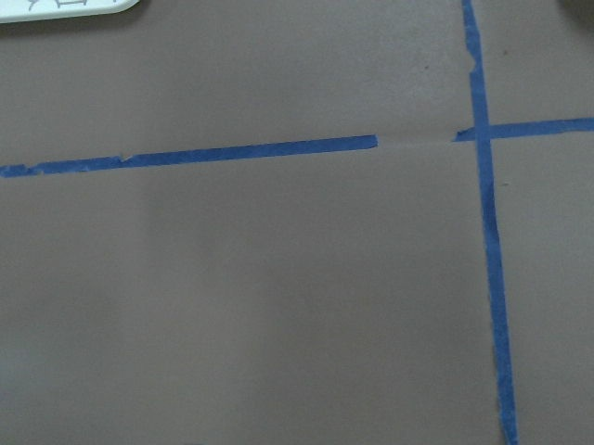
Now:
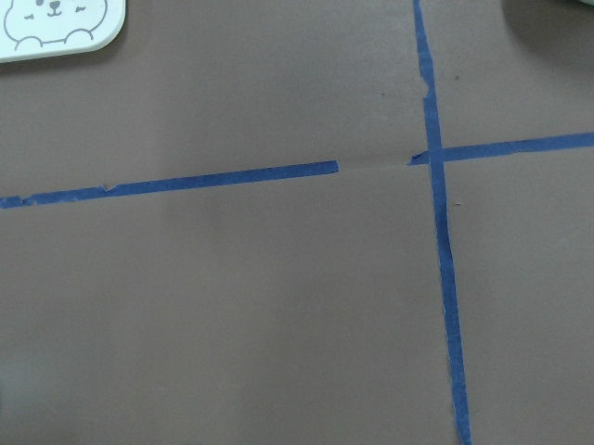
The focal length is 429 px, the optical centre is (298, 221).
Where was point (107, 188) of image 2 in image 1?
[123, 158]
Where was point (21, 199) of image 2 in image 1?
[27, 168]
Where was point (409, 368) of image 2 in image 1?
[452, 359]
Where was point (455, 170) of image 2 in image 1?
[503, 148]
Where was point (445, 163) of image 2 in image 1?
[493, 141]
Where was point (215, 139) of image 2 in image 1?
[244, 109]
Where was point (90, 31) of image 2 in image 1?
out of view
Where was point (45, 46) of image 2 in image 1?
[63, 7]
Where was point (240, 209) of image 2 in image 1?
[269, 183]
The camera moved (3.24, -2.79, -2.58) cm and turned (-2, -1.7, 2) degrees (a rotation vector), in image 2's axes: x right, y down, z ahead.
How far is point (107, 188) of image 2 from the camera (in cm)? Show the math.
Match in image 1: (123, 158)
Lens distortion: small
Without the rotation = (123, 158) rotated by (2, 1.7, -2) degrees = (134, 149)
Disparity in y = 149 - 188 = -39 px
Pixels from centre = 149 - 221 = -72 px
Depth = (focal length * move down - pixels from centre * move ahead) / disparity = (429 * (-2.79) - (-72) * (-2.58)) / (-39) = (-1196.91 - 185.76) / (-39) = -1382.67 / (-39) = 35.5 cm
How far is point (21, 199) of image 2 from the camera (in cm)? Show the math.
Match in image 1: (27, 168)
Lens distortion: small
Without the rotation = (27, 168) rotated by (2, 1.7, -2) degrees = (41, 163)
Disparity in y = 163 - 199 = -36 px
Pixels from centre = 163 - 221 = -58 px
Depth = (focal length * move down - pixels from centre * move ahead) / disparity = (429 * (-2.79) - (-58) * (-2.58)) / (-36) = (-1196.91 - 149.64) / (-36) = -1346.55 / (-36) = 37.4 cm
